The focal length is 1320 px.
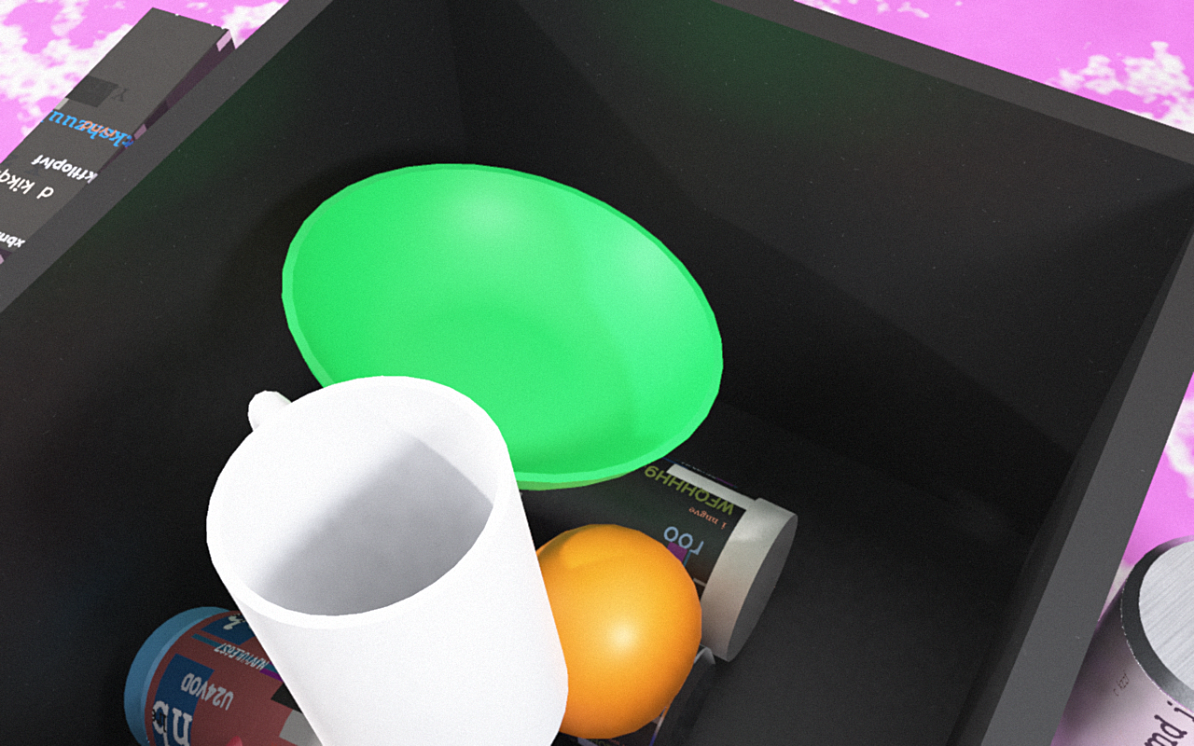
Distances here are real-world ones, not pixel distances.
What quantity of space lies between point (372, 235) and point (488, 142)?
0.116 m

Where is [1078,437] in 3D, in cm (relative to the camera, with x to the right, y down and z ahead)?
(18.1, 2.4, 49.7)

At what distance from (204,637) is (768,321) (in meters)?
0.250

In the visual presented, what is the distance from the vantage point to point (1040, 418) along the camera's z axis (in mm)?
500

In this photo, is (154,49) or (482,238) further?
(154,49)

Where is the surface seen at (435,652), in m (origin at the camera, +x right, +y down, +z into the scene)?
(-0.037, 0.063, 0.299)

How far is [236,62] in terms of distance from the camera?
42.0cm

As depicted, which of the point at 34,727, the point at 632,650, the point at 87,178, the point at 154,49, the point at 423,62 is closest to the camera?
the point at 632,650

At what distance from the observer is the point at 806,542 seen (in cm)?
56.0

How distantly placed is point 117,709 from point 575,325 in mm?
224

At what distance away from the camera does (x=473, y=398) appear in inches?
17.13

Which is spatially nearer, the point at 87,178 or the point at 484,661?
the point at 484,661

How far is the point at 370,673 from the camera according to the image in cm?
29.8

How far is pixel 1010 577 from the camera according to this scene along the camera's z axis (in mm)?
548

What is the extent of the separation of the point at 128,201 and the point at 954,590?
0.354m

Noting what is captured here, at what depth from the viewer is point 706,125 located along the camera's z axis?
47.8 cm

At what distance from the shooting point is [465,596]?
293mm

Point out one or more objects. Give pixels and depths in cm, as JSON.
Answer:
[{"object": "bowl", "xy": [509, 313], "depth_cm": 46.8}]
